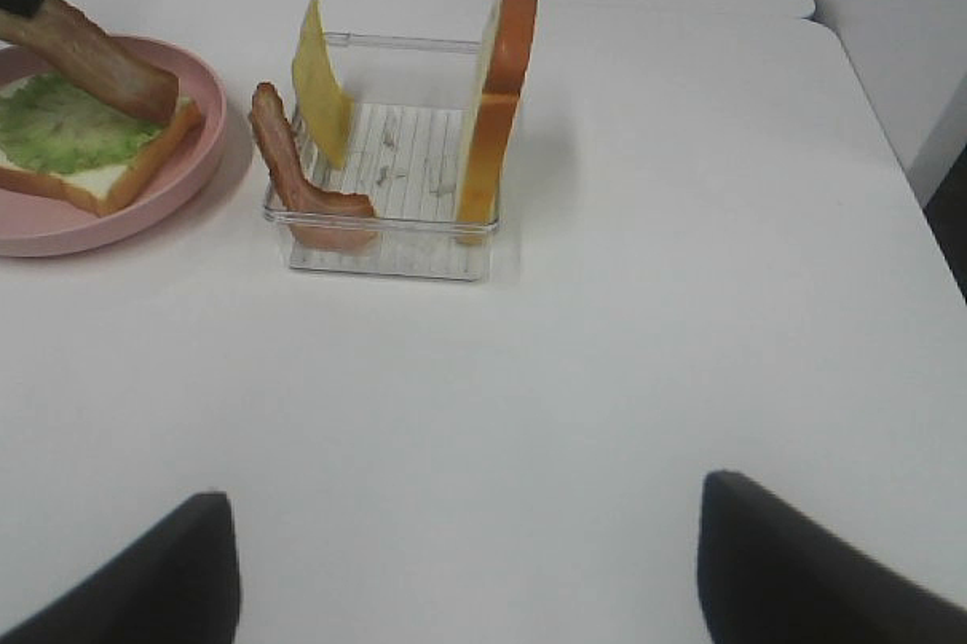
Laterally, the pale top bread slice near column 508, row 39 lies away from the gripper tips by 0.033m right.
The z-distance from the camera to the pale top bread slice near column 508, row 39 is 0.407m.
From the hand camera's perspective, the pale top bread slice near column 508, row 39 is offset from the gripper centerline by 0.065m up.
